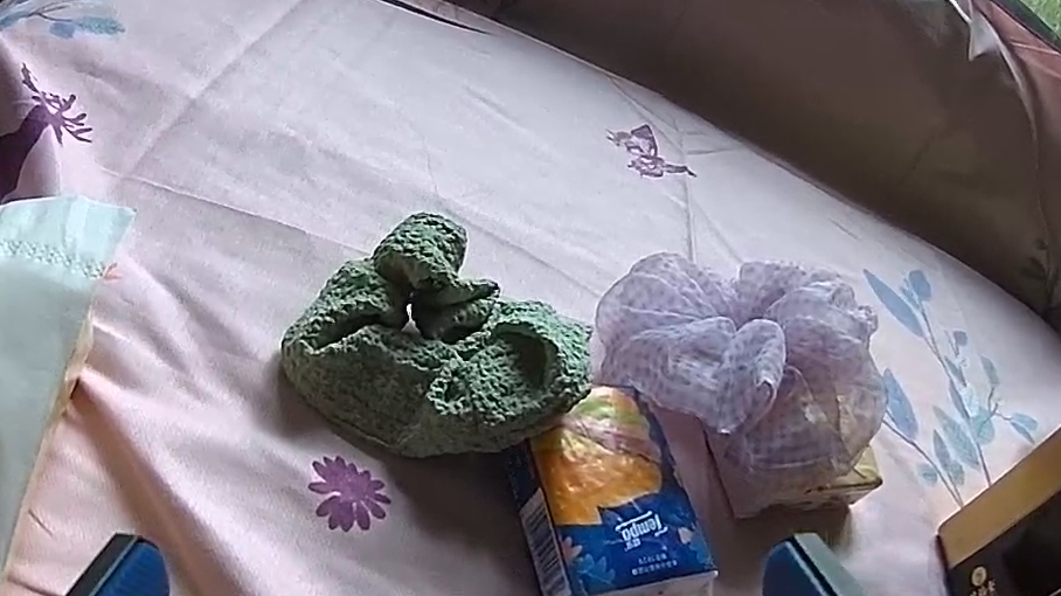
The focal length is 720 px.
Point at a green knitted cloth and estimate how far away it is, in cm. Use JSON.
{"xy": [410, 355], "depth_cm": 22.1}
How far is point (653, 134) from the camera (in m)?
0.421
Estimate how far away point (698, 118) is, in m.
0.466
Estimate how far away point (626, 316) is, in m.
0.255
